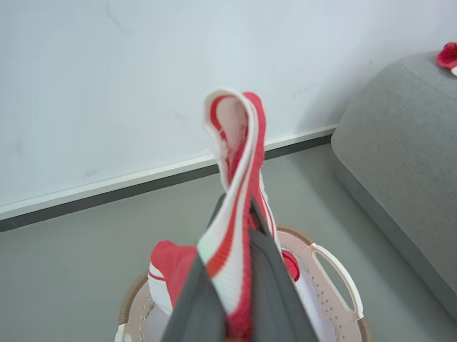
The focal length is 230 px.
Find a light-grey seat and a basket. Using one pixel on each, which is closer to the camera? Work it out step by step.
Light-grey seat: pixel (433, 140), depth ≈ 36.4 cm
Basket: pixel (346, 318), depth ≈ 32.0 cm
Depths: 32.0 < 36.4
Closer: basket
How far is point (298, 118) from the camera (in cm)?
61.5
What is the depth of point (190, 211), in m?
0.558
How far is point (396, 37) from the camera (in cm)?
53.5
